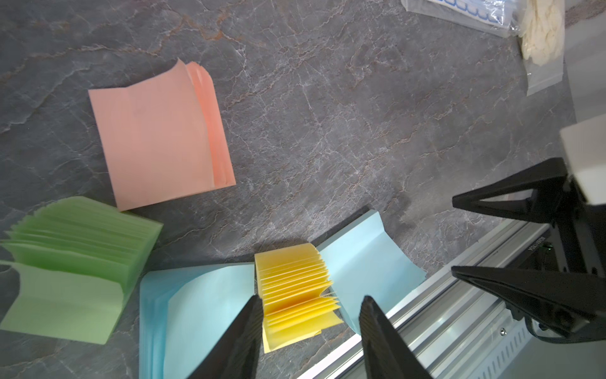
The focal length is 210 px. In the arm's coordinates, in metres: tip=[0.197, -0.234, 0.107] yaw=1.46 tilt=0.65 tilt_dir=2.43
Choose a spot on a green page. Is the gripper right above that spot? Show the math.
Green page: pixel (66, 305)
Going straight down, the gripper lands at: (270, 263)
Error right in the image ~ -0.119 m
Error up in the image ~ -0.012 m
Image right, in the arm's axes = (cos(yaw), sin(yaw)) = (cos(1.46), sin(1.46)) = (0.111, 0.994)
Image up, in the arm's axes = (-sin(yaw), cos(yaw)) = (-0.994, 0.111)
Move = error right * image right + error up * image up = -0.119 * (0.111, 0.994) + (-0.012) * (-0.994, 0.111) = (-0.001, -0.120) m
New position = tip + move = (0.197, -0.234) + (-0.001, -0.120) = (0.196, -0.354) m
Length of the move = sqrt((-0.001)**2 + (-0.120)**2) = 0.120 m
Lined up (within 0.02 m)? 0.120 >= 0.02, so no
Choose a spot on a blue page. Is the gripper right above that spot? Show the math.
Blue page: pixel (369, 266)
Going straight down, the gripper lands at: (270, 263)
Error right in the image ~ 0.095 m
Error up in the image ~ -0.013 m
Image right, in the arm's axes = (cos(yaw), sin(yaw)) = (cos(1.46), sin(1.46)) = (0.111, 0.994)
Image up, in the arm's axes = (-sin(yaw), cos(yaw)) = (-0.994, 0.111)
Move = error right * image right + error up * image up = 0.095 * (0.111, 0.994) + (-0.013) * (-0.994, 0.111) = (0.023, 0.093) m
New position = tip + move = (0.197, -0.234) + (0.023, 0.093) = (0.220, -0.141) m
Length of the move = sqrt(0.023**2 + 0.093**2) = 0.096 m
Lined up (within 0.02 m)? 0.096 >= 0.02, so no
